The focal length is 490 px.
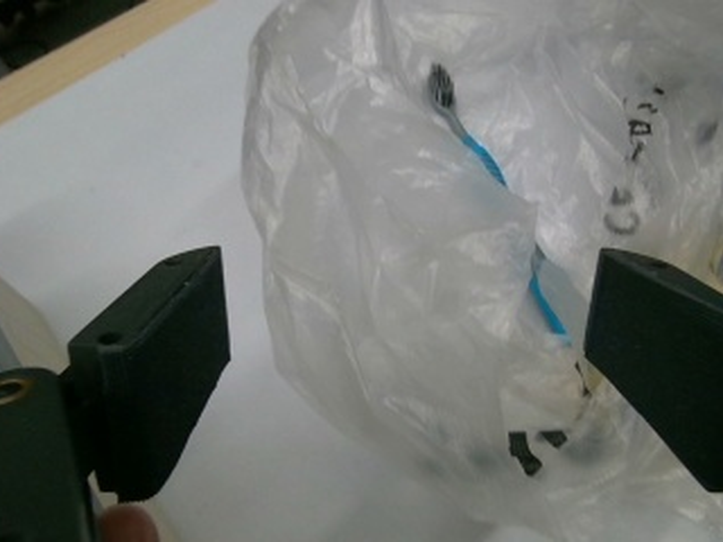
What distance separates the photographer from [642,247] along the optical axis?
0.214m

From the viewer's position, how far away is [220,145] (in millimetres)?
304

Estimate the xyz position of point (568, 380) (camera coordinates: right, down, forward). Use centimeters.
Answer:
(8.0, 4.2, 18.6)

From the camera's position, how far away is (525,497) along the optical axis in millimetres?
176

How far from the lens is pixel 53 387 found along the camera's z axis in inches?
2.62

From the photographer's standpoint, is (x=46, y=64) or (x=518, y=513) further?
(x=46, y=64)

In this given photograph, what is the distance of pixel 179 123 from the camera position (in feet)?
1.053

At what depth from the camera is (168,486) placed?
196 millimetres

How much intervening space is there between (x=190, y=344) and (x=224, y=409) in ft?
0.448

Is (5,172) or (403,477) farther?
(5,172)

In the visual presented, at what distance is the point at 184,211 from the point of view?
0.279m

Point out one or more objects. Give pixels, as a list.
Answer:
- blue toothbrush [482,154]
- crumpled clear plastic bag [392,281]

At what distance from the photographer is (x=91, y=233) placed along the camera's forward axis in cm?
27.8

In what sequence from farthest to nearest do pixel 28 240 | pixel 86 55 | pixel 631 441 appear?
1. pixel 86 55
2. pixel 28 240
3. pixel 631 441

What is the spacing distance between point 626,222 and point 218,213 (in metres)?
0.209

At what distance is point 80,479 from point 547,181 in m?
0.240

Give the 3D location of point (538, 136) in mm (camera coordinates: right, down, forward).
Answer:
(96, -73, 262)

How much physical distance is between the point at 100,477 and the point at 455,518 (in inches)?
5.51
